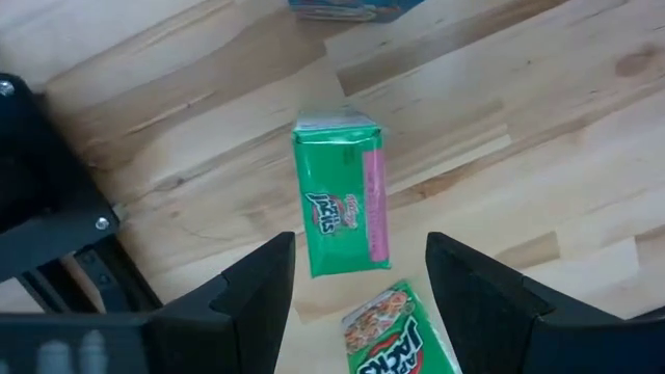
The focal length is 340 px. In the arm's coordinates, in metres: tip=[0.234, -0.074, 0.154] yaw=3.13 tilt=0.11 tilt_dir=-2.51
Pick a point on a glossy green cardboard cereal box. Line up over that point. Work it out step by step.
Glossy green cardboard cereal box: pixel (338, 141)
Spot straight below the gripper: (348, 206)
Error right in the image: about -0.004 m
Error up in the image: about 0.029 m
Image right, in the arm's axes = (cos(yaw), sin(yaw)) = (cos(3.13), sin(3.13)) = (-1.000, 0.012)
Image up, in the arm's axes = (-sin(yaw), cos(yaw)) = (-0.012, -1.000)
Move = error right * image right + error up * image up = -0.004 * (-1.000, 0.012) + 0.029 * (-0.012, -1.000) = (0.004, -0.029) m
New position = tip + move = (0.234, -0.074) + (0.004, -0.029) = (0.238, -0.103) m
Length of the move = sqrt(0.004^2 + (-0.029)^2) = 0.029 m
Lined up to begin with (within 0.02 m)? 0.029 >= 0.02, so no
